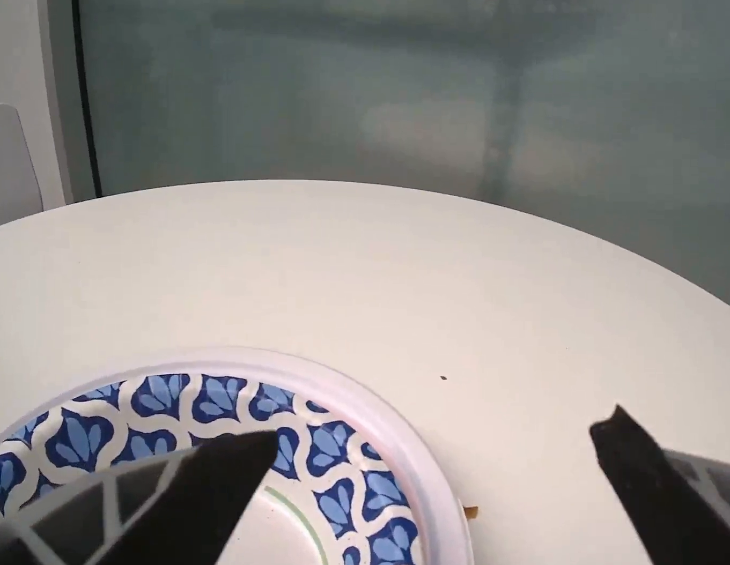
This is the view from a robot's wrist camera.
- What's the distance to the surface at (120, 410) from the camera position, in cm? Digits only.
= 24.0
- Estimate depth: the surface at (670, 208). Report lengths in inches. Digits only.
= 26.9
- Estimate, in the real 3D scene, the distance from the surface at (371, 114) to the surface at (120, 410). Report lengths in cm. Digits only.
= 71.3
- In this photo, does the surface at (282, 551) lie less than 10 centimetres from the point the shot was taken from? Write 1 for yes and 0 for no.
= 0
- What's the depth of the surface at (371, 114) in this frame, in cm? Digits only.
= 85.8
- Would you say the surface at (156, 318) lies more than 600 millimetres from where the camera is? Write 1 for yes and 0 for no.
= 0
